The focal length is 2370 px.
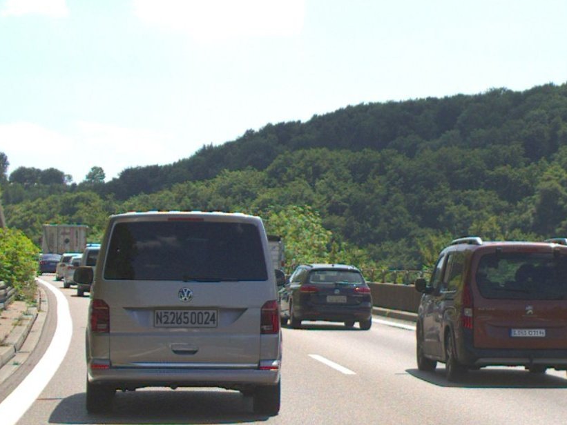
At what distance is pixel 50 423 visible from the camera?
21051 millimetres

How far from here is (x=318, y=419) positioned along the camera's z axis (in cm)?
2235

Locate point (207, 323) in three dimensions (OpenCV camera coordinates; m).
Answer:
(-0.69, 1.01, 21.58)

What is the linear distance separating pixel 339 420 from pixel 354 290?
2964 cm

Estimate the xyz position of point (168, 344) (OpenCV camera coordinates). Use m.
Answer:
(-1.04, 1.19, 21.40)

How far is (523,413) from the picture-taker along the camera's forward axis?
2364 cm

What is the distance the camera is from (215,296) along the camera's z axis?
21361mm

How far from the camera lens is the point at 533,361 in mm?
28612

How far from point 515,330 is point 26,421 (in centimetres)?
912

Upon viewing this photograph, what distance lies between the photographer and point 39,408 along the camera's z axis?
75.9 feet

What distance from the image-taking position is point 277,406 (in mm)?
22003

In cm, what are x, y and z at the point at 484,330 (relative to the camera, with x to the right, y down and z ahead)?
(243, 141, 2858)

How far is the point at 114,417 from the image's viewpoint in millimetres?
22079

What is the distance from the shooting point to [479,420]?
2228 cm
